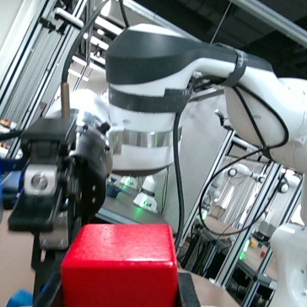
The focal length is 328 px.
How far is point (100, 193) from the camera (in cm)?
32.7
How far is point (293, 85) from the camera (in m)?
0.53
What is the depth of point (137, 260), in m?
0.14
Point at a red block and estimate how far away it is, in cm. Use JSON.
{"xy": [119, 303], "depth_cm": 14.0}
